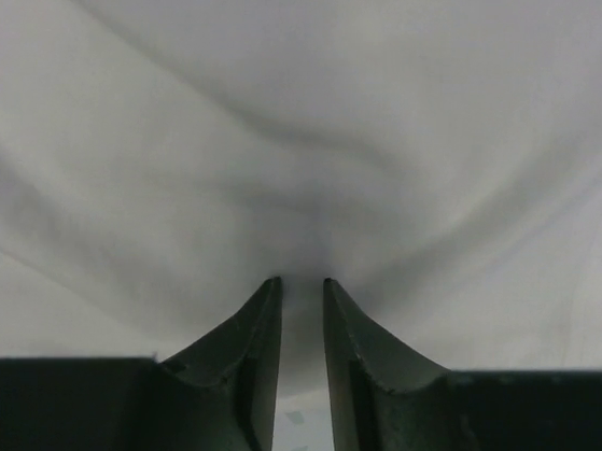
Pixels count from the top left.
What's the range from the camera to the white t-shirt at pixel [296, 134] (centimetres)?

12.6

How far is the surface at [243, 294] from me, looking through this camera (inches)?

5.9

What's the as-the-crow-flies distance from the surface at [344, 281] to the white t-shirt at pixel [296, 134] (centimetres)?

5.6

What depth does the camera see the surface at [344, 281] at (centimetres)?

15.1

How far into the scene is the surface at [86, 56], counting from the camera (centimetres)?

11.2

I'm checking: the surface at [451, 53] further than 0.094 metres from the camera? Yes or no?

Yes

